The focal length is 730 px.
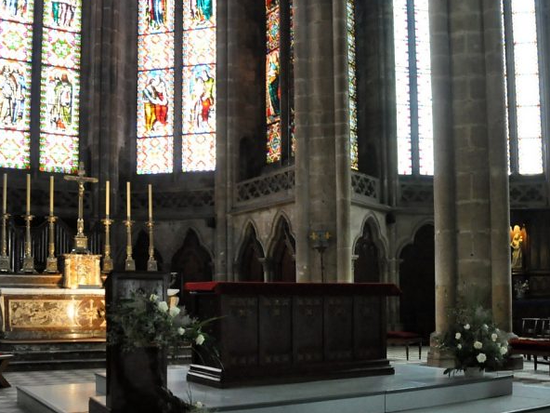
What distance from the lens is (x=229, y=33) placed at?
20953mm

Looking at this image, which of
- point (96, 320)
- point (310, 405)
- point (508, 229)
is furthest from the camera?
point (96, 320)

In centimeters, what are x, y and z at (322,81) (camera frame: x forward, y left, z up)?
(1746, -114, 298)

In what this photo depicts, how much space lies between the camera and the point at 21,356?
1367 cm

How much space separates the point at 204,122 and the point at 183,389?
47.5 feet

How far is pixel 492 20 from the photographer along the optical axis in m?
12.2

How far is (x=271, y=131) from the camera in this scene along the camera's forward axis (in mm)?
20815

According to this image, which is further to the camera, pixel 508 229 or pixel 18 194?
pixel 18 194

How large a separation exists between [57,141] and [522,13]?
14.4m

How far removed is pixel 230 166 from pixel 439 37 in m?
9.21

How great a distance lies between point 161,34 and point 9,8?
14.1 feet

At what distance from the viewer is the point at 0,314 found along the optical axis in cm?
1449

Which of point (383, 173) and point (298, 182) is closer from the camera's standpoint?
point (298, 182)

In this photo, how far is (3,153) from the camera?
20074 mm

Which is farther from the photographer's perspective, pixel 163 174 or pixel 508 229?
pixel 163 174

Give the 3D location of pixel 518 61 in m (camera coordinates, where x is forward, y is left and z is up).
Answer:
(22.22, -7.38, 4.37)

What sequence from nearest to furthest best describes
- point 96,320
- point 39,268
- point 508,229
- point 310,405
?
point 310,405, point 508,229, point 96,320, point 39,268

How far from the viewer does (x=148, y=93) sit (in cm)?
2194

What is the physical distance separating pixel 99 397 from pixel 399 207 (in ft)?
47.1

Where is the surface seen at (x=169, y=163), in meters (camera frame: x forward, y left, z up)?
(21.69, 3.12, 1.28)

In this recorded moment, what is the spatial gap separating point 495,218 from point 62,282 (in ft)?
28.2

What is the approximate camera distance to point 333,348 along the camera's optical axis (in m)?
8.88

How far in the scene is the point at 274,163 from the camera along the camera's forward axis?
20486 mm
